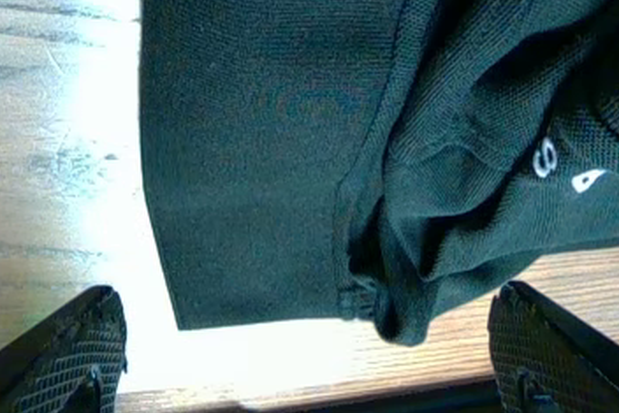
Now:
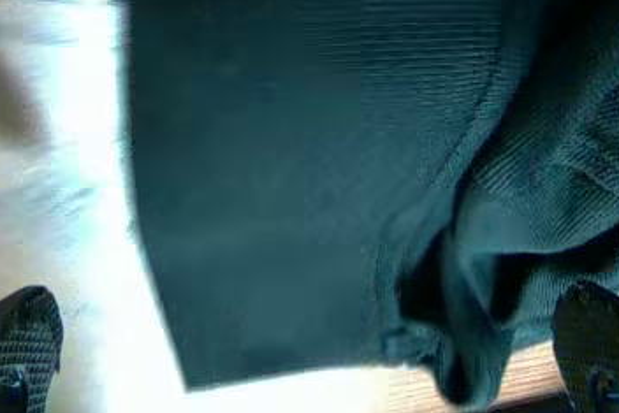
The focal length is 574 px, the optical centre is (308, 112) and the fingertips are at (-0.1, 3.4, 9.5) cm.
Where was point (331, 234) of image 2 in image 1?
[295, 200]
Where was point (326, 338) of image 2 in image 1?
[293, 291]
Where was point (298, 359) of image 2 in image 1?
[270, 308]
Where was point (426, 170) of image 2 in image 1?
[353, 145]
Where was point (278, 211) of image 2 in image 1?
[252, 177]
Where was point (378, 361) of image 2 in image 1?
[335, 313]
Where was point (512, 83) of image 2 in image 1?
[406, 80]
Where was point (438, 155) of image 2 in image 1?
[361, 134]
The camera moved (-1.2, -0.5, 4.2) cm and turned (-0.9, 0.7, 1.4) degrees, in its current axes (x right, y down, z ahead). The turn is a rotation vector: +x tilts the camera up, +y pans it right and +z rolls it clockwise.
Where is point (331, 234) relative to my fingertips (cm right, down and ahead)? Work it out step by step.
Match in image 1: (295, 200)
Lens distortion: small
With the camera's turn undone = (295, 200) rotated by (0.9, -0.7, -1.4) degrees = (290, 191)
Disparity in y = 191 - 234 = -43 px
Pixels from centre = 191 - 112 = 79 px
Depth = (focal length * move down - pixels from centre * move ahead) / disparity = (574 * (-0.5) - 79 * 4.2) / (-43) = (-287 - 331.8) / (-43) = -618.8 / (-43) = 14.4 cm
Right of the camera = (x - centre x) * depth / focal length = (331 - 308) * 14.4 / 574 = 0.6 cm
Down from the camera = (y - centre y) * depth / focal length = (234 - 112) * 14.4 / 574 = 3.1 cm
From the fingertips = (right, down, depth) - fingertips = (0.6, 3.1, 14.4) - (-0.1, 3.4, 9.5) = (0.7, -0.3, 4.9) cm
If I closed now, would that point be between the fingertips? no
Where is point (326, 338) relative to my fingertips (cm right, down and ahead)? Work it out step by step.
Match in image 1: (293, 291)
Lens distortion: small
With the camera's turn undone = (293, 291) rotated by (0.9, -0.7, -1.4) degrees = (290, 282)
Disparity in y = 282 - 338 = -56 px
Pixels from centre = 282 - 112 = 170 px
Depth = (focal length * move down - pixels from centre * move ahead) / disparity = (574 * (-0.5) - 170 * 4.2) / (-56) = (-287 - 714) / (-56) = -1001 / (-56) = 17.9 cm
Right of the camera = (x - centre x) * depth / focal length = (326 - 308) * 17.9 / 574 = 0.6 cm
Down from the camera = (y - centre y) * depth / focal length = (338 - 112) * 17.9 / 574 = 7.0 cm
From the fingertips = (right, down, depth) - fingertips = (0.6, 7.0, 17.9) - (-0.1, 3.4, 9.5) = (0.7, 3.6, 8.4) cm
If I closed now, would that point be between the fingertips? no
